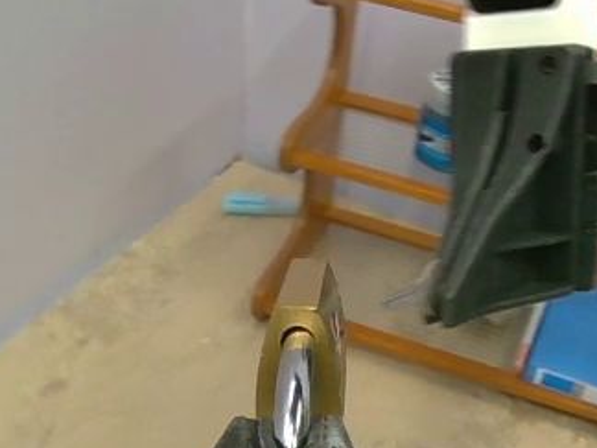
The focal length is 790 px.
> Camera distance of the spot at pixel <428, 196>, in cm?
Roughly 64.8 centimeters from the viewpoint.
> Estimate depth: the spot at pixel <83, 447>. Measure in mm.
The camera is 605 millimeters from the spot at pixel <83, 447>.
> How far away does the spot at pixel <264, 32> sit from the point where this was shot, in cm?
91.4 centimeters.
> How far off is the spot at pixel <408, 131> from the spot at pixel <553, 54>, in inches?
That's roughly 17.6 inches.
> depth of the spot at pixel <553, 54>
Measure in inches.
The spot at pixel <553, 54> sits about 12.4 inches away.
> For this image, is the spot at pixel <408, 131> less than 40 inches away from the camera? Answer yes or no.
Yes
